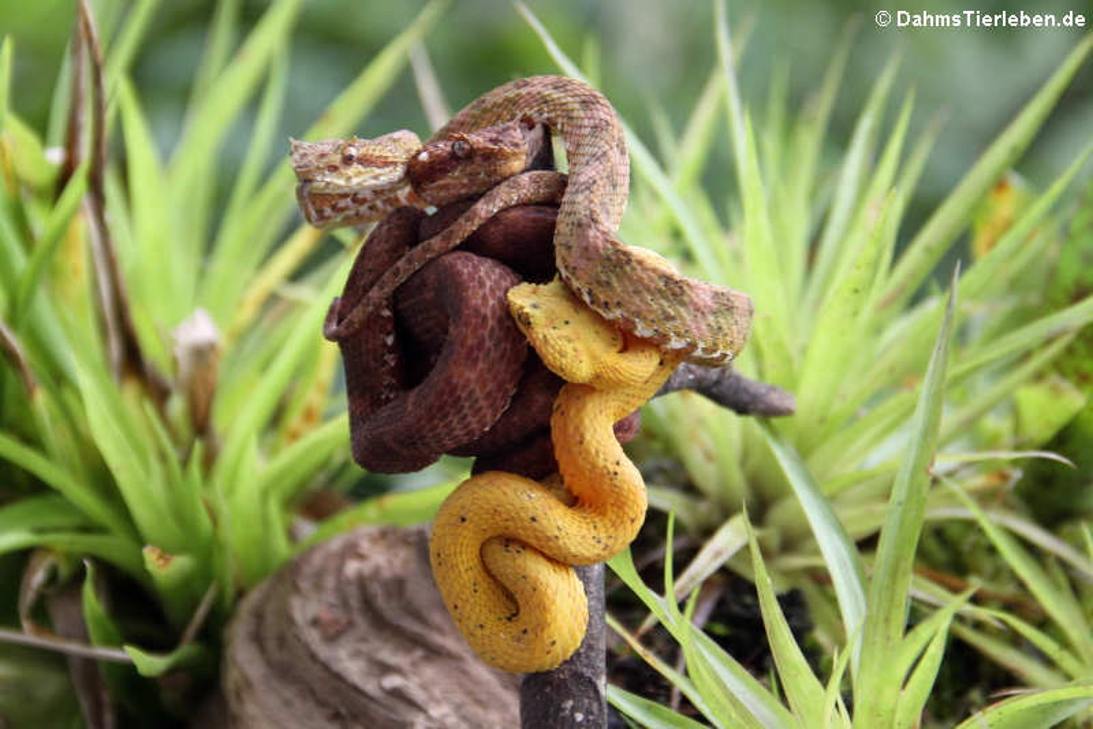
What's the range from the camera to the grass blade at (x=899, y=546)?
approximately 19.7 inches
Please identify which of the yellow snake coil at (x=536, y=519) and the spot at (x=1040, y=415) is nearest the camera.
the yellow snake coil at (x=536, y=519)
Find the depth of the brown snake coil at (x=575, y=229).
approximately 18.0 inches
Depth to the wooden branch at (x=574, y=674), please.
approximately 19.4 inches
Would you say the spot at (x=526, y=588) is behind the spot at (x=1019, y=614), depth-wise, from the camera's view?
no
